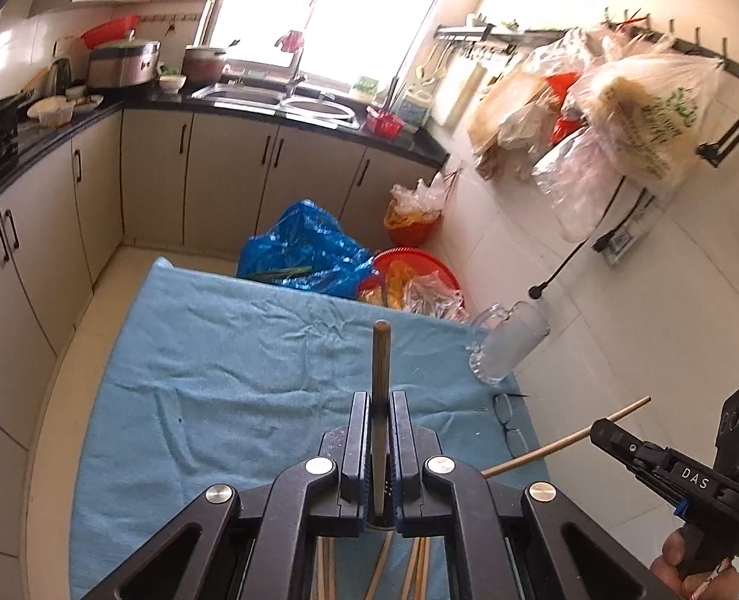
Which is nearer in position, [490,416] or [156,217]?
[490,416]

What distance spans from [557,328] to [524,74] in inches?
29.13

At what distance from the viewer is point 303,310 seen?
529mm

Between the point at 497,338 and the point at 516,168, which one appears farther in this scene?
the point at 516,168

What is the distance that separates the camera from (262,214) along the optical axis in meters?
1.376

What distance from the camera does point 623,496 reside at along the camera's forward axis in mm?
383

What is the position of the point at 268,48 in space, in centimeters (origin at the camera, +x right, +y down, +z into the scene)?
(-55.2, -136.7, 131.0)

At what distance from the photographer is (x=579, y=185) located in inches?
22.20

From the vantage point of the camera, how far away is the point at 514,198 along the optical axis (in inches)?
34.07

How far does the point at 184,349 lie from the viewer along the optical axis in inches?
15.40

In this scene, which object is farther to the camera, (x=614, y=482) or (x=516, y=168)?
(x=516, y=168)

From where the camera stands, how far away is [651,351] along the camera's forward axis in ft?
1.392

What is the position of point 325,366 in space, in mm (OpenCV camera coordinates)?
(-65, 96, 468)

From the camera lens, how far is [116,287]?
1.160m

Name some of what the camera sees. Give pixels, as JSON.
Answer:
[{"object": "bright window", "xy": [329, 11]}]

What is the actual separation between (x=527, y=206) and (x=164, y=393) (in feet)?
3.011

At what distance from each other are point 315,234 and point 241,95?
3.076 ft

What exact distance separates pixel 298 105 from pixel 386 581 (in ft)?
5.264
